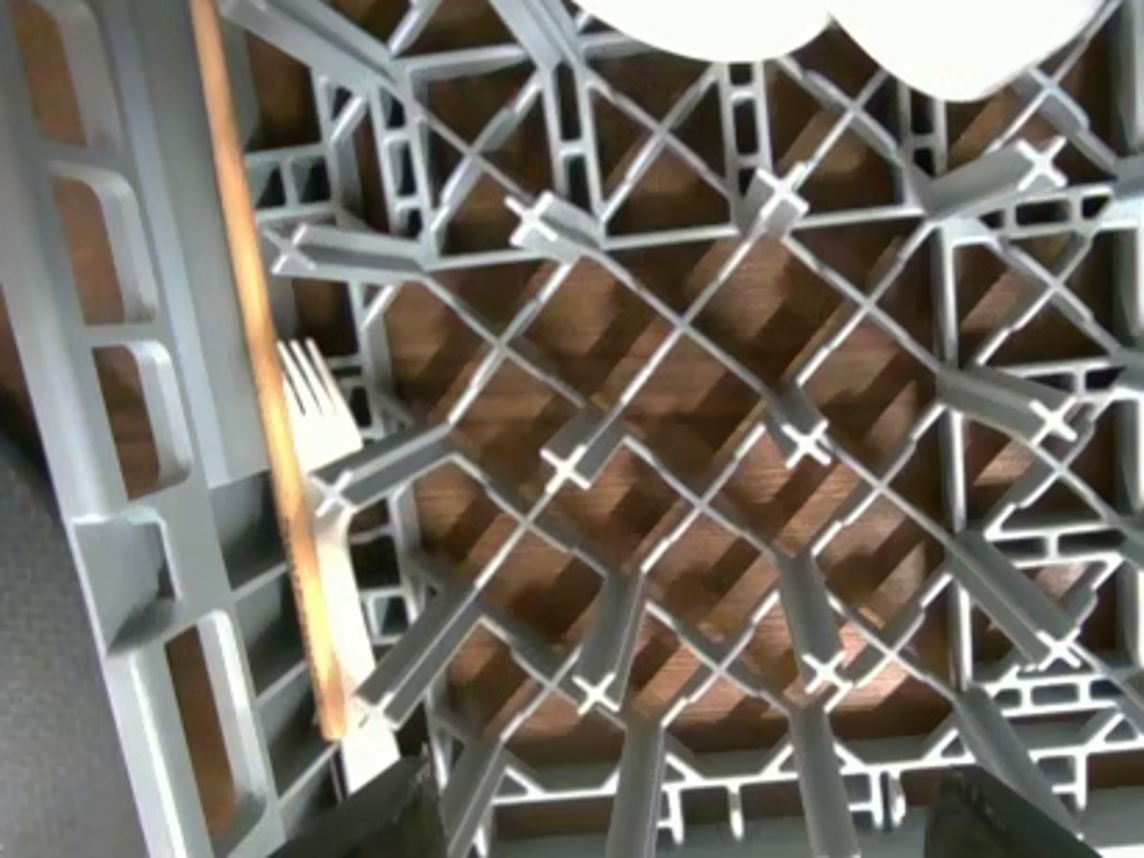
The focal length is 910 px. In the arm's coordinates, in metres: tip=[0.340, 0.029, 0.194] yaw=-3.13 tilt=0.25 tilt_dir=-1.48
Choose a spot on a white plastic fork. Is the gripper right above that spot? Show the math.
White plastic fork: pixel (340, 429)
Going straight down, the gripper lands at: (702, 481)
Gap right in the picture ≈ -0.108 m
Gap up in the picture ≈ 0.017 m
Picture right, in the arm's axes = (cos(yaw), sin(yaw)) = (cos(-3.13), sin(-3.13)) = (-1.000, -0.012)
Picture up, in the arm's axes = (-sin(yaw), cos(yaw)) = (0.012, -1.000)
Move = gap right × picture right + gap up × picture up = -0.108 × (-1.000, -0.012) + 0.017 × (0.012, -1.000) = (0.108, -0.016) m
New position = tip + move = (0.340, 0.029) + (0.108, -0.016) = (0.448, 0.013) m
Length of the move = √(0.108² + (-0.016)²) = 0.109 m
Lined up (within 0.02 m)? 0.109 ≥ 0.02, so no
